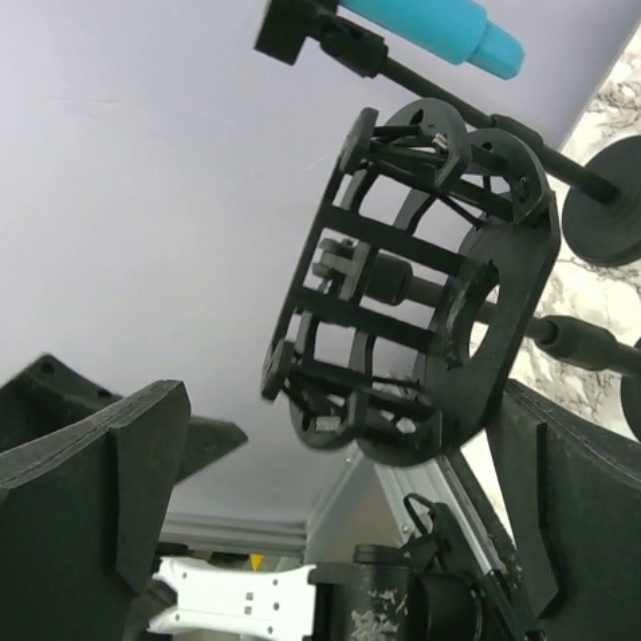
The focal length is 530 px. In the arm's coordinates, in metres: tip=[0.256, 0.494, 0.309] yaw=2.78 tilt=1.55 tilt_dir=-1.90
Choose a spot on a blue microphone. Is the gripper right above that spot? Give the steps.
Blue microphone: at (449, 27)
Going straight down, the gripper lands: right of the picture
Offset right in the picture ~ 0.037 m (measured parallel to the ground, though from here the point appears left of the landing spot)
Offset up in the picture ~ 0.216 m
Picture right, in the arm's axes = (cos(yaw), sin(yaw)) = (cos(2.78), sin(2.78)) = (-0.935, 0.354)
Picture up, in the arm's axes = (-sin(yaw), cos(yaw)) = (-0.354, -0.935)
Move = offset right * picture right + offset up * picture up = 0.037 * (-0.935, 0.354) + 0.216 * (-0.354, -0.935) = (-0.111, -0.189) m
Target = tip + move = (0.256, 0.494) + (-0.111, -0.189) = (0.145, 0.305) m
Length of the move = sqrt((-0.111)**2 + (-0.189)**2) = 0.219 m
Lined up (within 0.02 m)? 0.219 >= 0.02, so no
